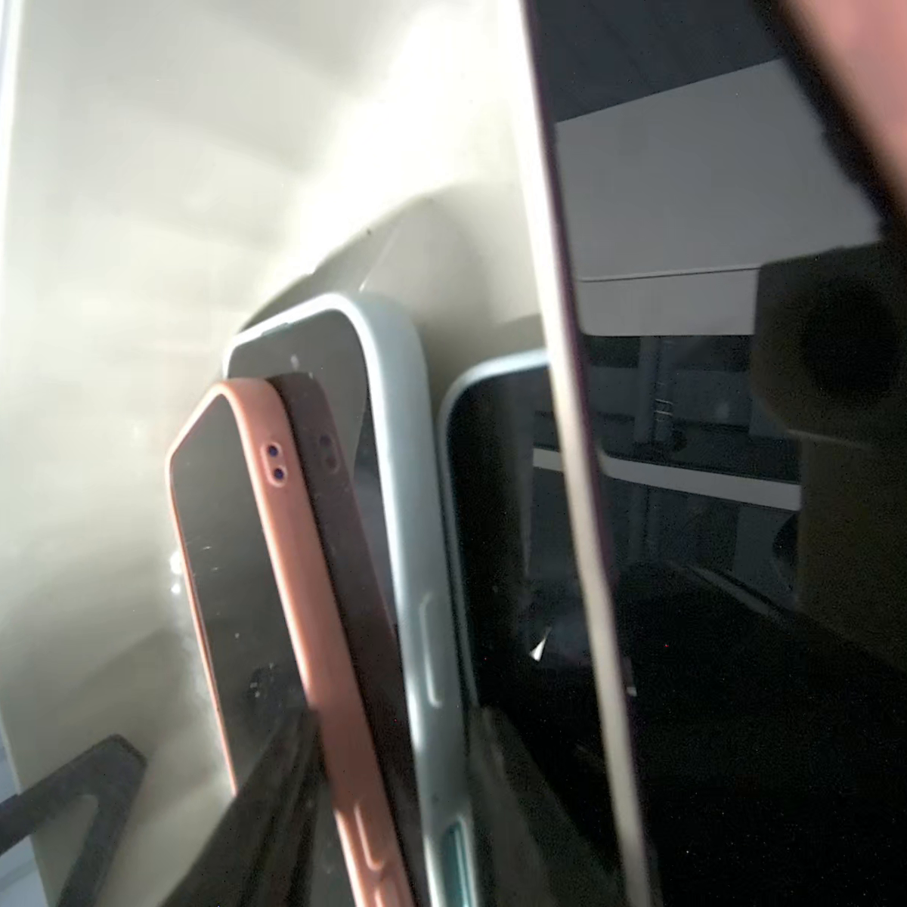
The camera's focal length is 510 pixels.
To point right at the pale-cased phone near (403, 472), the image-frame shift for the gripper is up.
